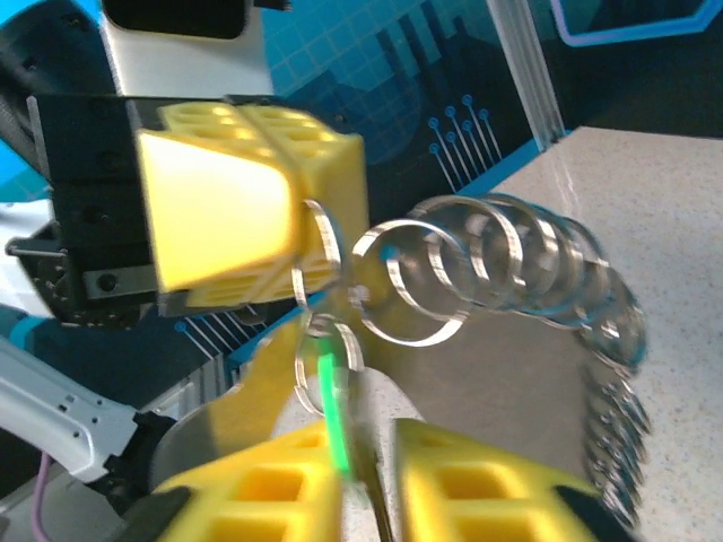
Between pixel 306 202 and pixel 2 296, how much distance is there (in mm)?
266

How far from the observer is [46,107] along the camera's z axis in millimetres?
120

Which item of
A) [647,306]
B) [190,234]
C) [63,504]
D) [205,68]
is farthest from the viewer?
[63,504]

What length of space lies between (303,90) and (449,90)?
0.253 m

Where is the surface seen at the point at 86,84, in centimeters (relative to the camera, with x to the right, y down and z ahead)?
(-11.6, -8.1, 18.4)

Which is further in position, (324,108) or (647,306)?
(324,108)

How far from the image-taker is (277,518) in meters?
0.057

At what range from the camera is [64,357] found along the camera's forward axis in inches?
27.42

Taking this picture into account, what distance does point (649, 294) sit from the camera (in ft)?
1.446

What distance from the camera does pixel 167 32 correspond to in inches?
5.21

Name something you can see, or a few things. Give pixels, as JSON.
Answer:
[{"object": "key", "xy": [364, 468]}, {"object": "small ring", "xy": [322, 344]}]

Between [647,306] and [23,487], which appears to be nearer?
[647,306]

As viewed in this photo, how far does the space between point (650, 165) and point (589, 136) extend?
163 millimetres

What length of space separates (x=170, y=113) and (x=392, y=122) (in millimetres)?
681

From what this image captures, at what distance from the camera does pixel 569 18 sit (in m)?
0.658

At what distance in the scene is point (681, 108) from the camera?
0.586 meters

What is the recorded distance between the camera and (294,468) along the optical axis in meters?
0.070

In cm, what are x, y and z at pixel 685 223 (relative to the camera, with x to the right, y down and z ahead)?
(35.9, -5.9, 48.7)
